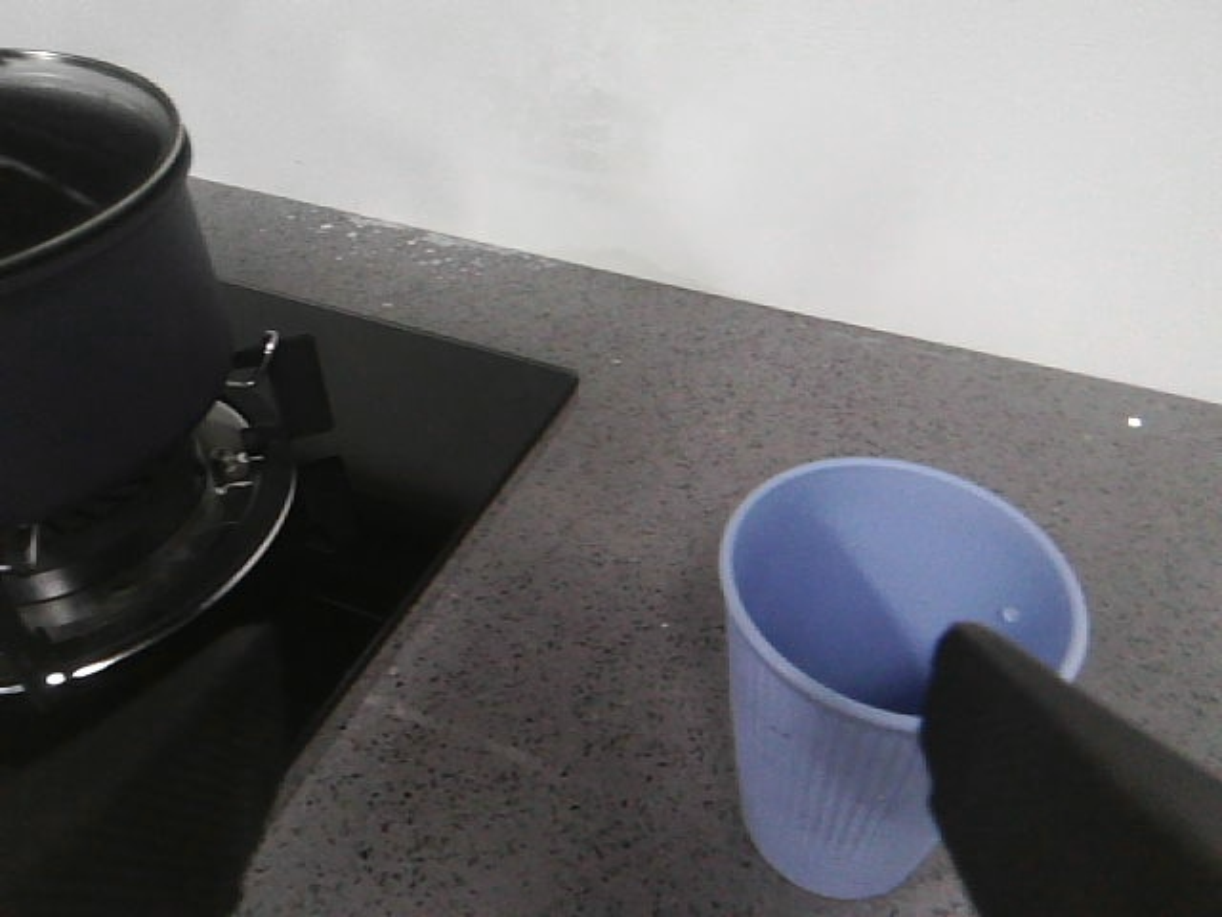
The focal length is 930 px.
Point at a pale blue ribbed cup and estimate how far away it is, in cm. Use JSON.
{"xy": [869, 669], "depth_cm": 27.6}
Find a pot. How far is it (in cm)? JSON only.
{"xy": [86, 287], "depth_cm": 25.8}
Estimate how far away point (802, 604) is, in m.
0.264
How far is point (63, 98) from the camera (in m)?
0.327
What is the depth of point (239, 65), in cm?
53.3
